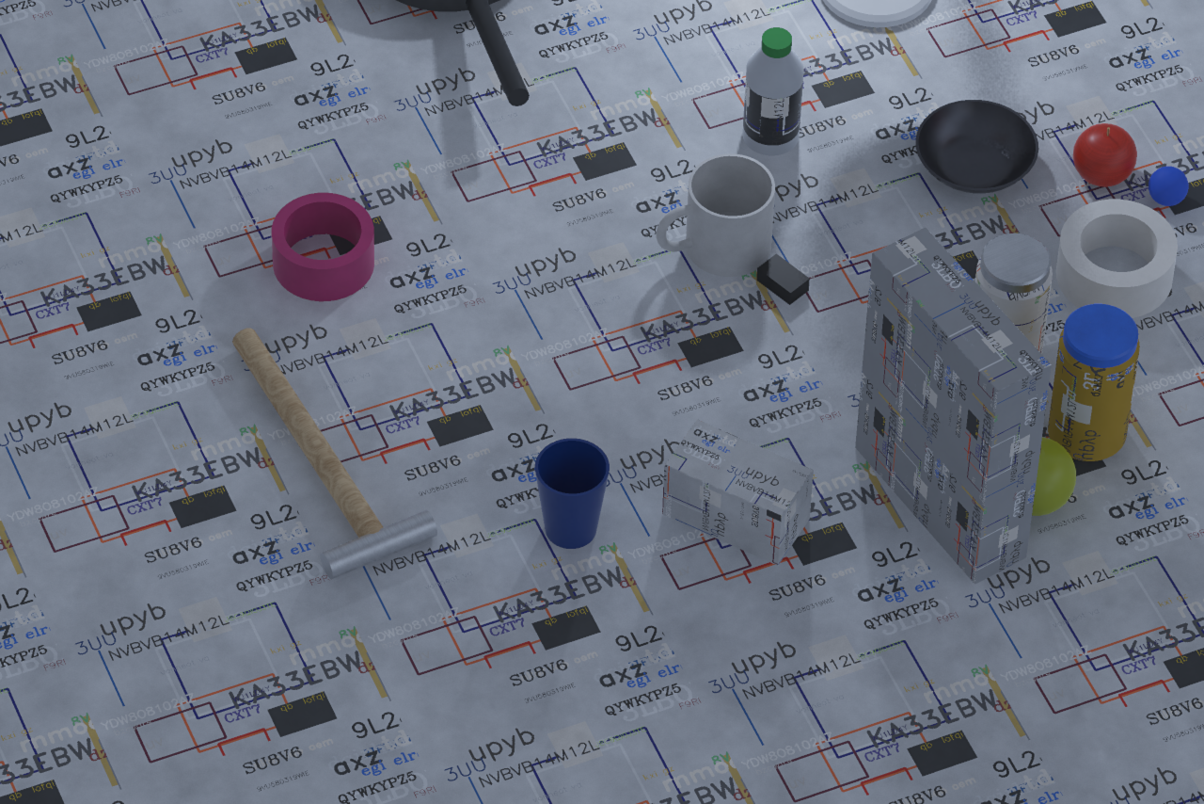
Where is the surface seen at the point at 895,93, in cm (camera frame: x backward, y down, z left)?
(-538.7, -31.2, -29.8)

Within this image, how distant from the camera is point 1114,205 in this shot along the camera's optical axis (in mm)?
5231

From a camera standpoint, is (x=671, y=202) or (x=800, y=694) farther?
(x=671, y=202)

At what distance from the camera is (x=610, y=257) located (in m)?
5.24

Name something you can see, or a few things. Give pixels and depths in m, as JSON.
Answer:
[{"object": "bottle", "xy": [773, 95], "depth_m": 5.262}, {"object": "ball", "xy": [1168, 185], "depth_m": 5.267}]

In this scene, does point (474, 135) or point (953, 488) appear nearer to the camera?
point (953, 488)

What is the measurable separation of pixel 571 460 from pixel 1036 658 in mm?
472

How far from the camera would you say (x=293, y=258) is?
516.7 cm

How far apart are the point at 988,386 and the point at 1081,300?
442 millimetres

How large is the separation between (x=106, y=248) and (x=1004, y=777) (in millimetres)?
1061

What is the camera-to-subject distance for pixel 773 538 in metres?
4.97

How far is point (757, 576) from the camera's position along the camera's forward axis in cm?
498.8

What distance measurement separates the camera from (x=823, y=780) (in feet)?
15.88

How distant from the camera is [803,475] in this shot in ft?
16.30

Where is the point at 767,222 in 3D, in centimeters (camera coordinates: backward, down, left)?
(-519.2, -17.5, -16.1)

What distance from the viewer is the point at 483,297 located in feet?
17.07

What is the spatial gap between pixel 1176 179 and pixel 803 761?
0.79 m
